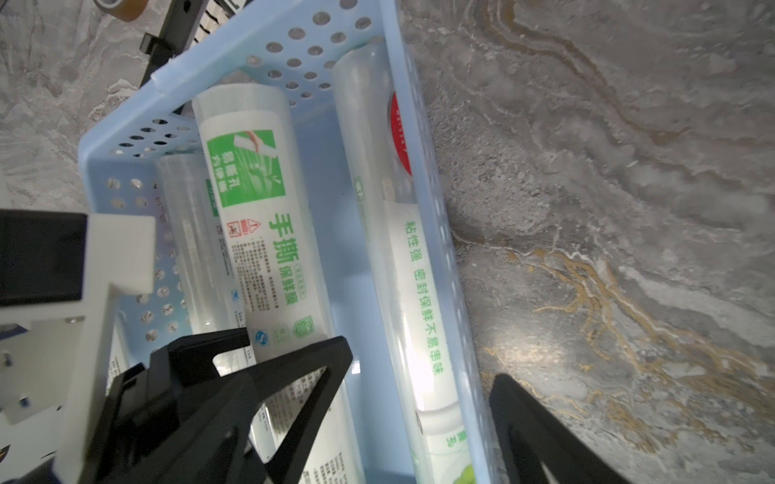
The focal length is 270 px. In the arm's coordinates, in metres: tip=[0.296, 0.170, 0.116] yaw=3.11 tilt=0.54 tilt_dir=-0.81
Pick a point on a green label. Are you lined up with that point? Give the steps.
Green label: at (243, 153)
Spot straight below the gripper: (422, 325)
Error right in the image ~ -0.077 m
Error up in the image ~ 0.085 m
Image right, in the arm's axes = (cos(yaw), sin(yaw)) = (cos(3.11), sin(3.11)) = (-1.000, 0.032)
Image up, in the arm's axes = (-sin(yaw), cos(yaw)) = (-0.032, -1.000)
Move = error right * image right + error up * image up = -0.077 * (-1.000, 0.032) + 0.085 * (-0.032, -1.000) = (0.074, -0.087) m
Goal = tip + move = (0.296, 0.170) + (0.074, -0.087) = (0.370, 0.083) m
Distance to move = sqrt(0.074**2 + (-0.087)**2) = 0.114 m
Lined up (within 0.02 m)? 0.114 >= 0.02, so no
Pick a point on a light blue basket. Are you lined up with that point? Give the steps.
Light blue basket: at (141, 133)
Spot straight below the gripper: (422, 325)
Error right in the image ~ -0.189 m
Error up in the image ~ 0.107 m
Image right, in the arm's axes = (cos(yaw), sin(yaw)) = (cos(3.11), sin(3.11)) = (-1.000, 0.032)
Image up, in the arm's axes = (-sin(yaw), cos(yaw)) = (-0.032, -1.000)
Move = error right * image right + error up * image up = -0.189 * (-1.000, 0.032) + 0.107 * (-0.032, -1.000) = (0.186, -0.113) m
Goal = tip + move = (0.296, 0.170) + (0.186, -0.113) = (0.482, 0.057) m
Distance to move = sqrt(0.186**2 + (-0.113)**2) = 0.218 m
Lined up (within 0.02 m)? 0.218 >= 0.02, so no
